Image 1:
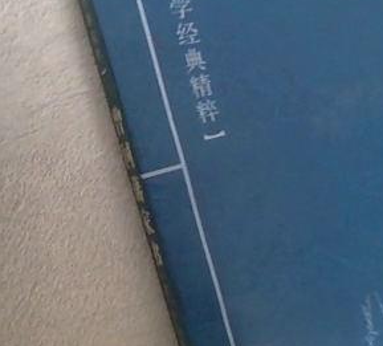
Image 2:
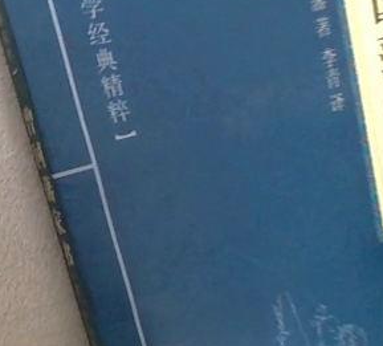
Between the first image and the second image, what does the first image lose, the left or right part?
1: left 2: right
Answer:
2
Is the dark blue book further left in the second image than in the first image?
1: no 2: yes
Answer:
2
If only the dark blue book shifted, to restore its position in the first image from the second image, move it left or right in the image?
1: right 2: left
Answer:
1
